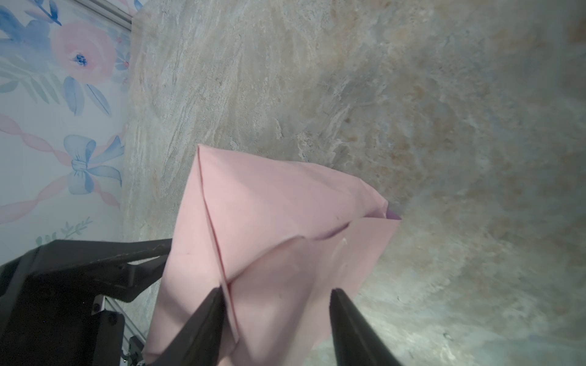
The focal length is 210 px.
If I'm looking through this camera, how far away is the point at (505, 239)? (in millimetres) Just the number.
129

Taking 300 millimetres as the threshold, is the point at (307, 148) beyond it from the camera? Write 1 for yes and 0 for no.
0

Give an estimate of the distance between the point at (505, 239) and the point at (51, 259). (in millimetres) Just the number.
269

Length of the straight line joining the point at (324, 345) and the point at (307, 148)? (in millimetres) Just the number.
181

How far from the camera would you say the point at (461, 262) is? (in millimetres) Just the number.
141

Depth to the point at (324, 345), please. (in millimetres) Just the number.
196

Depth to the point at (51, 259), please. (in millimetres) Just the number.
113

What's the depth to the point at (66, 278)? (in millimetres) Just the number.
118

